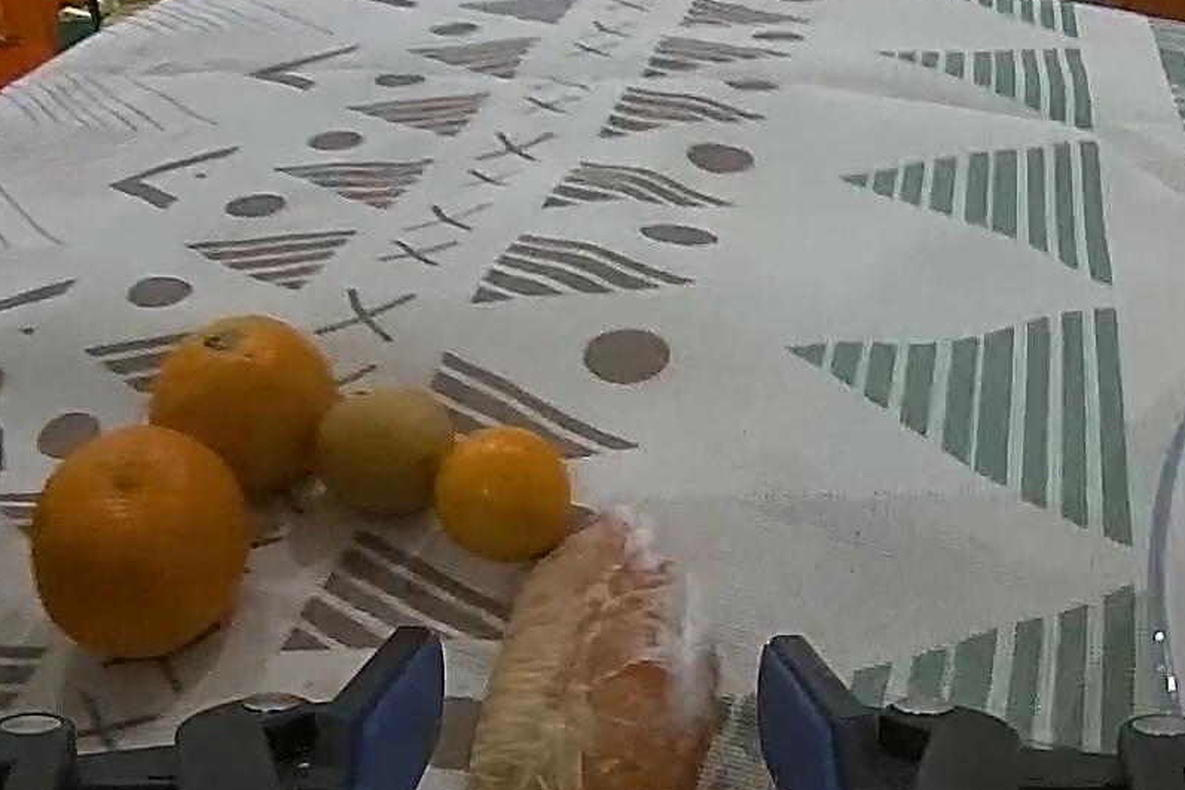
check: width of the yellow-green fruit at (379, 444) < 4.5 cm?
Yes
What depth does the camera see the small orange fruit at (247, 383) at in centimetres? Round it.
21 cm or so.
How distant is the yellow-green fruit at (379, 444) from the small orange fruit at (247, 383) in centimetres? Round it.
Around 3 cm, point to point.
